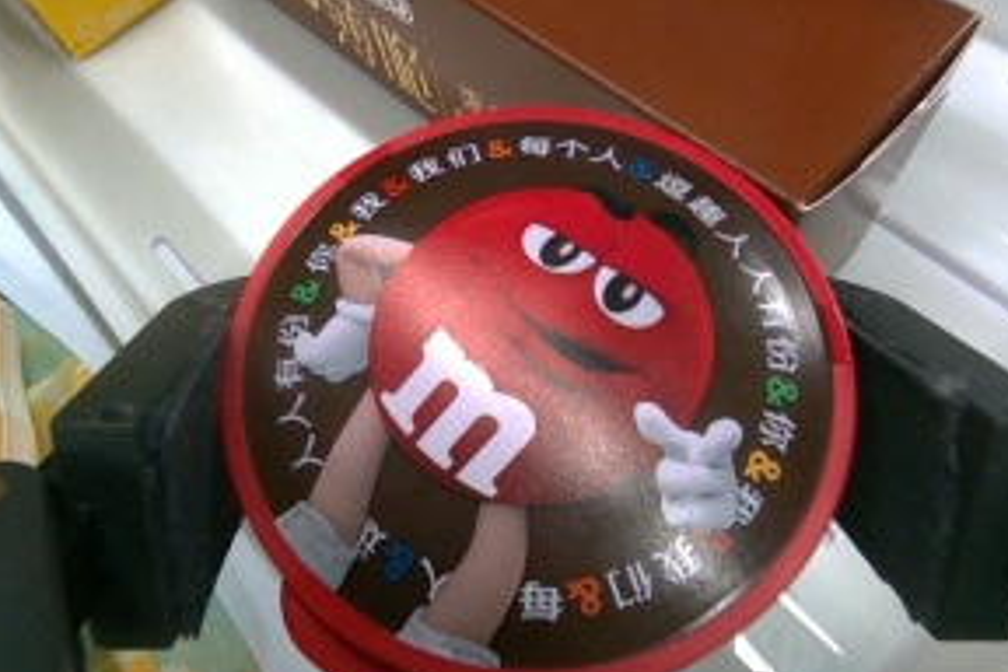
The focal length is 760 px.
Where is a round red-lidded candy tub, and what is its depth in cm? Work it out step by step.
Position in the image: (537, 400)
Edges: (225, 404), (852, 404)
Apparent size = 852 − 225 = 627 px
Actual size ≈ 6.4 cm
Distance = focal length × actual size ÷ apparent size = 760 × 6.4 ÷ 627 = 7.8 cm
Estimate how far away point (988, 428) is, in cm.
6.6
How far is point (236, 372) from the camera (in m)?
0.081
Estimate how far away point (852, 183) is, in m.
0.114
